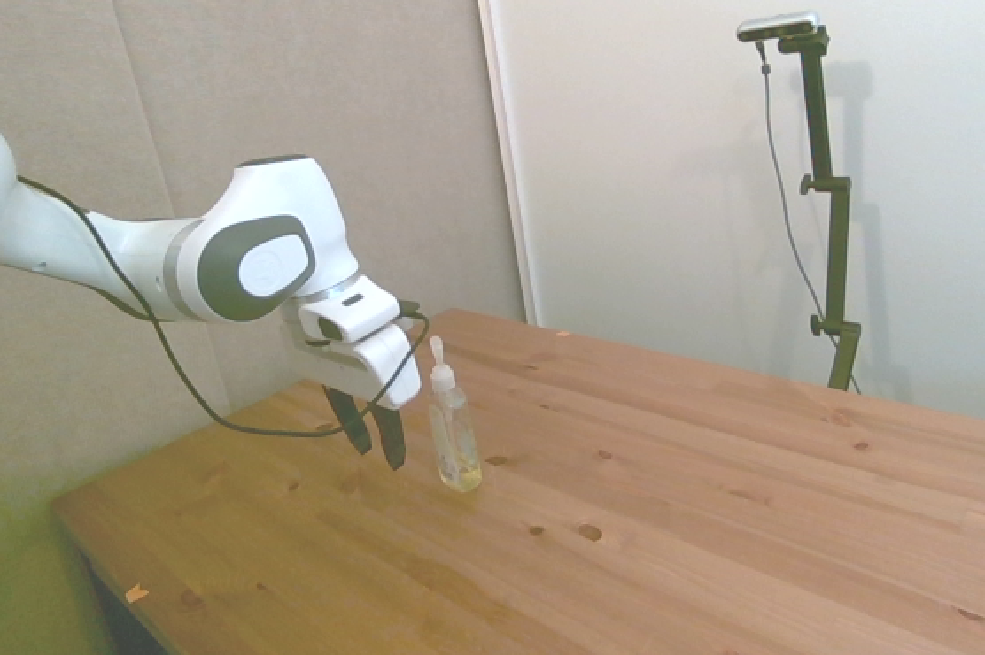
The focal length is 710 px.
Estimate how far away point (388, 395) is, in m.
0.671
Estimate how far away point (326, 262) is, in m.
0.679
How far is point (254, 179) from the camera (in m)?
0.636
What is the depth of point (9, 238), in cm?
52.7
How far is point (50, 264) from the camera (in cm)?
57.1
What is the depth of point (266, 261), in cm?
60.3
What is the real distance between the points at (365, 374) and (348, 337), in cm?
5.6
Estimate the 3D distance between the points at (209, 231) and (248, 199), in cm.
4.7
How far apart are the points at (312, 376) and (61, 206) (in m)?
0.299
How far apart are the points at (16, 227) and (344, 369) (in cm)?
30.1
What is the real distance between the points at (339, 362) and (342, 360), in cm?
0.5
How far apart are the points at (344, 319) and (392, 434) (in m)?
0.153
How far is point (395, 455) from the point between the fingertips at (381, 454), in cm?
4.5
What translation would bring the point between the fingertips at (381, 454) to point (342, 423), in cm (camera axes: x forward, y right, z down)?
0.7, -4.5, -3.1
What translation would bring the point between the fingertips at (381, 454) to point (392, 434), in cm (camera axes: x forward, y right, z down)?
-4.7, 2.3, -3.5
